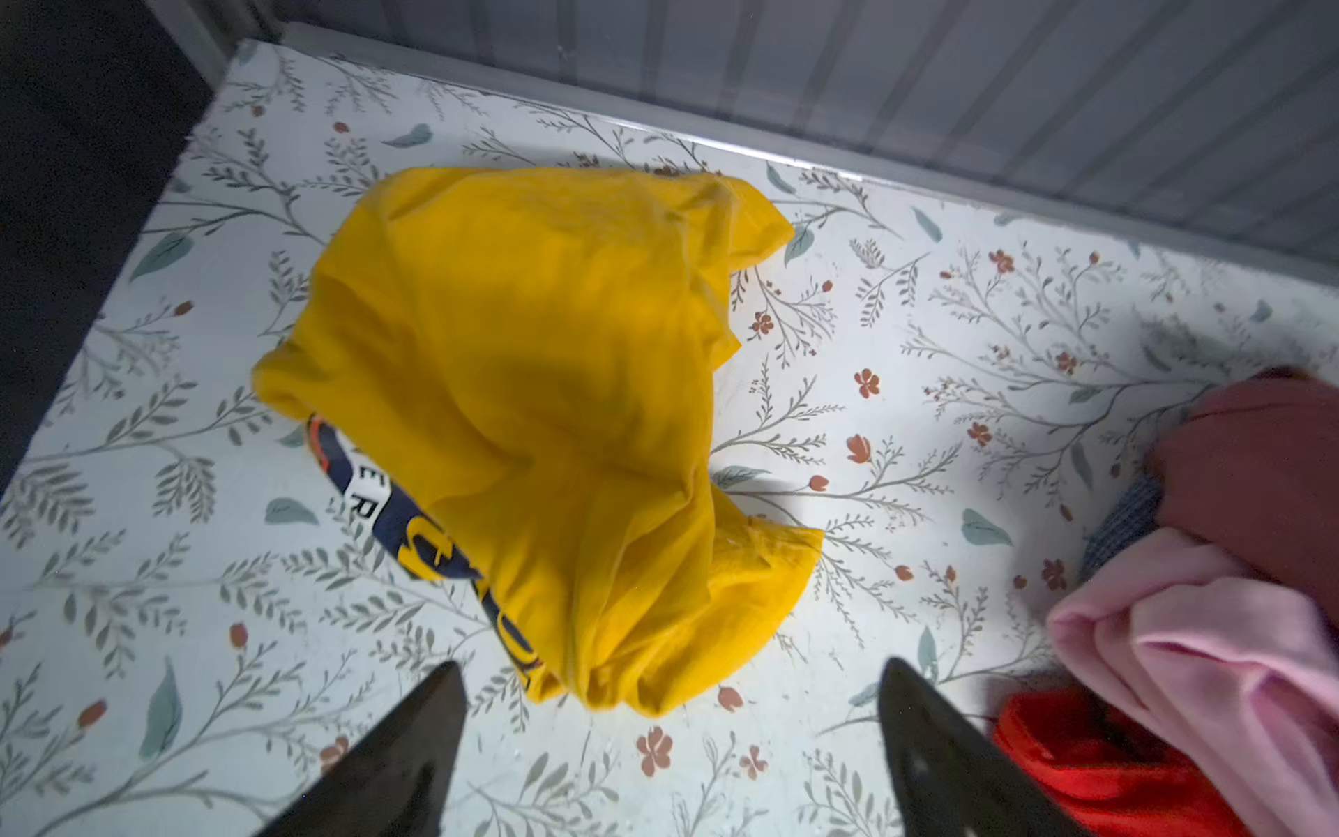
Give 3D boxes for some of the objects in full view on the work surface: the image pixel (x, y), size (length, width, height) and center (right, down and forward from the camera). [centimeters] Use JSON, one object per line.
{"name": "yellow shirt", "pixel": [532, 356], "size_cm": [23.7, 21.6, 9.7], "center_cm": [-4.1, -1.8, 20.1]}

